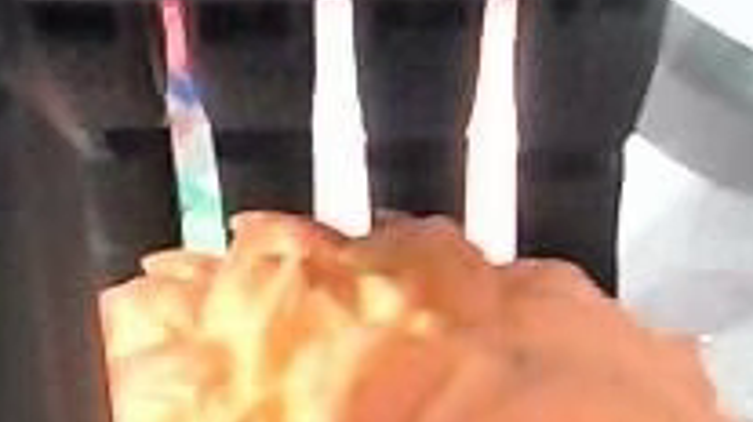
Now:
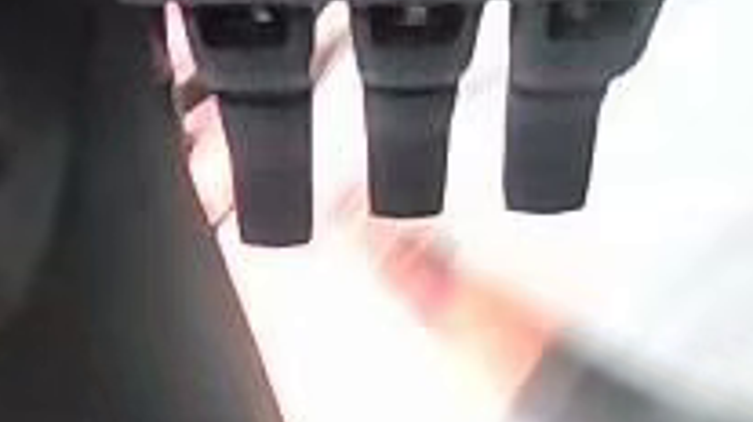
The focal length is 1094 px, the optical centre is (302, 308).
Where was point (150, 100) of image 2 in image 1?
on the gripper
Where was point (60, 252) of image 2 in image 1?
on the gripper
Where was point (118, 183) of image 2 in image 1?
on the gripper
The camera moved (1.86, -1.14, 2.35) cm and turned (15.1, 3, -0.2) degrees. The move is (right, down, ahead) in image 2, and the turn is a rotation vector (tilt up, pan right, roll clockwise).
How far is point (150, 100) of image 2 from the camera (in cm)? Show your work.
Same point in image 1: it moves with the camera, so can't triangulate
Depth by eye ≈ 6.5 cm
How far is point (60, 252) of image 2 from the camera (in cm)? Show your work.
Same point in image 1: it moves with the camera, so can't triangulate
Depth by eye ≈ 5.7 cm
